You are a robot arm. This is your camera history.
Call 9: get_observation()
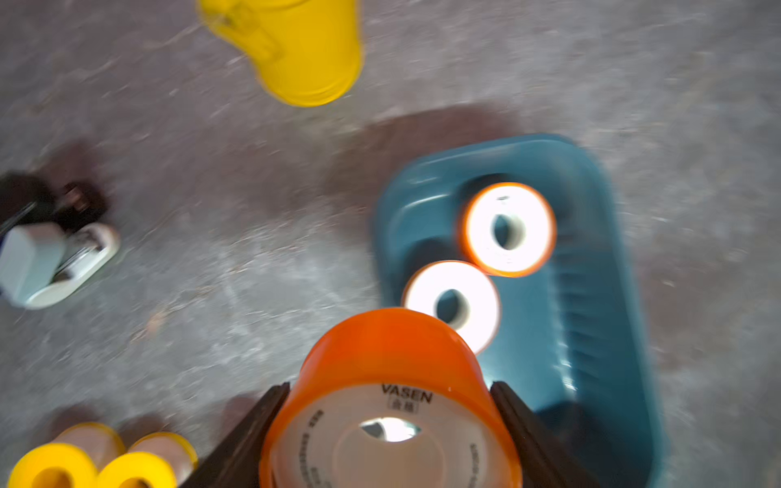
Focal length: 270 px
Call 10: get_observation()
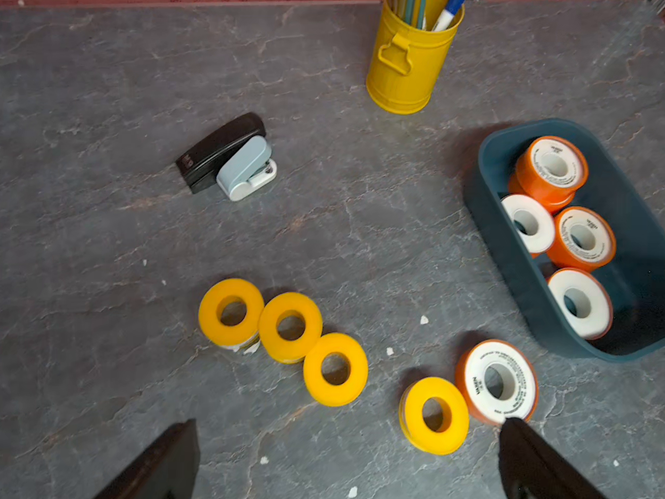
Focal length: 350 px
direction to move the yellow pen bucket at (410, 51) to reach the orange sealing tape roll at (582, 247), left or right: right
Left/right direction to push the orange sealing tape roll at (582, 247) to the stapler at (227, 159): left.
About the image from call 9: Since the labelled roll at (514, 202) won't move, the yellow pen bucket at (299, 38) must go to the right in the image to meet it.
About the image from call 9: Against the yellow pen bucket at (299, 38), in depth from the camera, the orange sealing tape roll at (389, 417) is closer.
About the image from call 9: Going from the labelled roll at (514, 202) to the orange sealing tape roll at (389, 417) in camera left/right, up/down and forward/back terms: 0.099 meters to the left, 0.070 meters down and 0.147 meters back.
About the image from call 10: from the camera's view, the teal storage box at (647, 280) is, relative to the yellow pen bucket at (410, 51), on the right.
